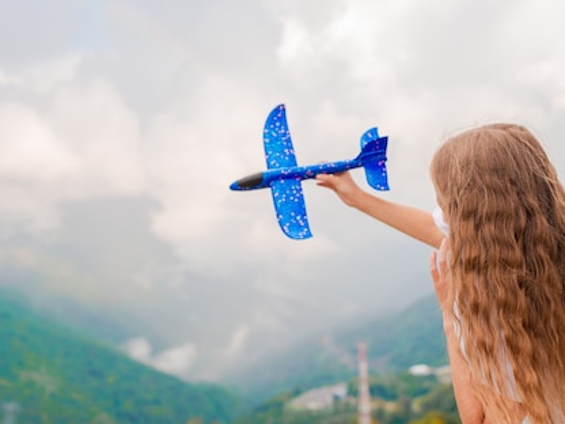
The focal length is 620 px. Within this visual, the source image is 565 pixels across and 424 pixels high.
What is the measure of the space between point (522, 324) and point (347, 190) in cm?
115

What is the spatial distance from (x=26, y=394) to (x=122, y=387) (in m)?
9.67

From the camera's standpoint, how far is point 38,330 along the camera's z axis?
250 ft

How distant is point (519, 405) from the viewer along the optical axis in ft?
4.49

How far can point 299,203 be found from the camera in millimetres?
2519

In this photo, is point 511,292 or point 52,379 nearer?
point 511,292

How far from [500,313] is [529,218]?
229 millimetres

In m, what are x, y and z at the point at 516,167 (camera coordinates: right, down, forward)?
(0.55, -0.10, 1.41)

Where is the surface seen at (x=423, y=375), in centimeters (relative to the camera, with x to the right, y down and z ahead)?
(1109, 1289, 4773)

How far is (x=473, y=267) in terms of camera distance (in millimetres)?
1390

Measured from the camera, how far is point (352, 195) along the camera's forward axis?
2384 millimetres

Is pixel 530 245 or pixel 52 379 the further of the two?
pixel 52 379

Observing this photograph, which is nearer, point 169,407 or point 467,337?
point 467,337

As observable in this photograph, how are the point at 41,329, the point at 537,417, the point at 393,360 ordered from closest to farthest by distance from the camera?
the point at 537,417 → the point at 393,360 → the point at 41,329

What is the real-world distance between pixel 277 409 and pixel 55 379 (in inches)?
1044

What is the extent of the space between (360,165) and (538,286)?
1.20 m

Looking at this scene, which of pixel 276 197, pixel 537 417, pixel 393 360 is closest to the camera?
pixel 537 417

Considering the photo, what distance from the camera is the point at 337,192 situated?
2434 mm

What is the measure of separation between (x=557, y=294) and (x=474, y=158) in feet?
1.20

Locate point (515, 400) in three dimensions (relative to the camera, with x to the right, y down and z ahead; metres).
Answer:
(0.53, 0.43, 1.36)

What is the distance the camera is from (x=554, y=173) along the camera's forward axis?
4.78ft

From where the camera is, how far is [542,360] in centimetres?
133

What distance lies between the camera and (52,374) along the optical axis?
223 feet
